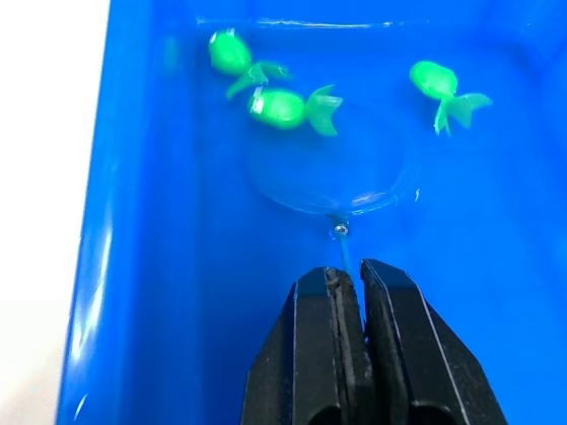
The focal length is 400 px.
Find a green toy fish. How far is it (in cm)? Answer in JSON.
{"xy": [436, 80], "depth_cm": 18.6}
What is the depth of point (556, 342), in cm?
15.7
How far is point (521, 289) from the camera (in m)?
0.16
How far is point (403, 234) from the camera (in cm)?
16.5
